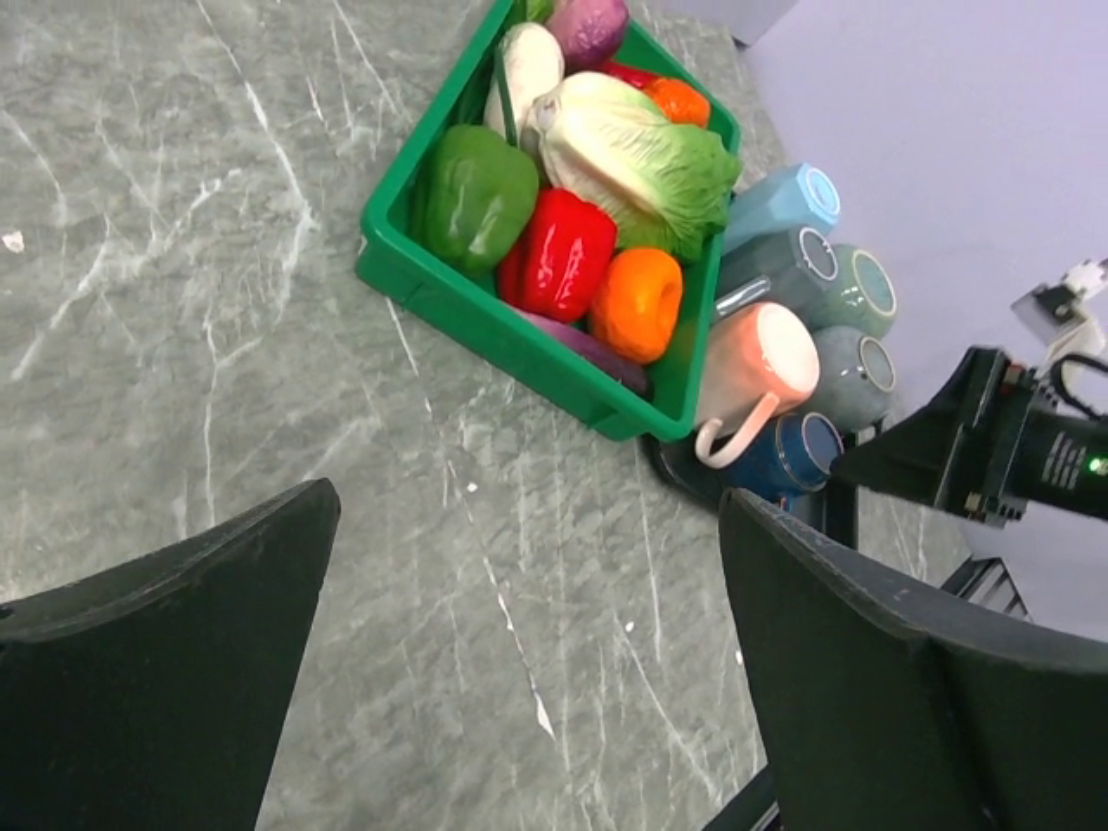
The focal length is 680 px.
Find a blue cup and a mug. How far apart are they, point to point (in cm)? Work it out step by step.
Blue cup: pixel (783, 466), depth ~ 50.3 cm
Mug: pixel (764, 362), depth ~ 48.6 cm
Difference in the image plane ~ 7.8 cm
Depth difference = 50.3 - 48.6 = 1.7 cm
Distance = sqrt(difference in the image plane**2 + depth difference**2) = sqrt(7.8**2 + 1.7**2) = 8.0 cm
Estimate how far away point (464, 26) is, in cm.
55.1
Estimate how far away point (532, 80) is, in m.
0.476
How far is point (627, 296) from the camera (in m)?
0.461
